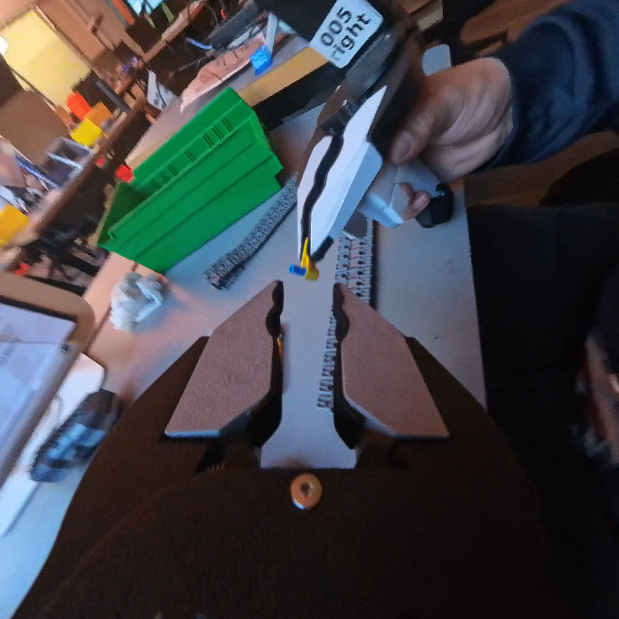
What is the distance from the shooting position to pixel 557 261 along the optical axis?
25.6 cm

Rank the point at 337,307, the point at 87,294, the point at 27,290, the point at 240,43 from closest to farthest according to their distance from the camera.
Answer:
the point at 337,307, the point at 27,290, the point at 87,294, the point at 240,43

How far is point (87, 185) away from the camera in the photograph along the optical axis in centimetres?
157.3

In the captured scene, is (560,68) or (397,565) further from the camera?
(560,68)

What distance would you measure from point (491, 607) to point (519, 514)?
19 millimetres

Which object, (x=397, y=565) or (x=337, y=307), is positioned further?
(x=337, y=307)

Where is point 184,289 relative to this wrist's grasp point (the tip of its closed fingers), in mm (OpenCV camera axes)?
(-194, -15, 251)

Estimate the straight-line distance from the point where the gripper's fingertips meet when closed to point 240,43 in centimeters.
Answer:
85.8

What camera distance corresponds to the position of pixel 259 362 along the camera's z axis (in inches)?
3.29

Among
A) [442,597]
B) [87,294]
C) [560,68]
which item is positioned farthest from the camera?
[87,294]

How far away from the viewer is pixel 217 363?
8.3cm

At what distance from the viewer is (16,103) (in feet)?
4.33

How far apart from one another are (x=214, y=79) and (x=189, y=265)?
40.9 cm

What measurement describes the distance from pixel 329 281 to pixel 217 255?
0.718 feet

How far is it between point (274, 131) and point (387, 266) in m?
0.45

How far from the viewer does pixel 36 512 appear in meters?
0.32

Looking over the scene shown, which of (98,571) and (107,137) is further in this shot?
(107,137)

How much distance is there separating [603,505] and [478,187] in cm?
115.4

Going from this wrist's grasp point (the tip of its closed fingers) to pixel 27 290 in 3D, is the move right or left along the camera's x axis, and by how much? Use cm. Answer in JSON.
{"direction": "left", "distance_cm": 36.7}

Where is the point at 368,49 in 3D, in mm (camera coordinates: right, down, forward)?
(40, -178, 177)

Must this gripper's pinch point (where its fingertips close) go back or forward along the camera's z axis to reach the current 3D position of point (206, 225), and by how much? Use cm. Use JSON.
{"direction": "forward", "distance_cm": 26.2}

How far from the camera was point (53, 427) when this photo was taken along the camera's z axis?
37.8 cm

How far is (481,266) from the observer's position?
0.29m

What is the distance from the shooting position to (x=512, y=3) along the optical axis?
1456 millimetres

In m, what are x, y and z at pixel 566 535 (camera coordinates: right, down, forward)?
(0.180, 0.158, 0.181)

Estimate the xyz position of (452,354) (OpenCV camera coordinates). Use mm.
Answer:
(102, 32, 185)

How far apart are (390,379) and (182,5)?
5308 millimetres
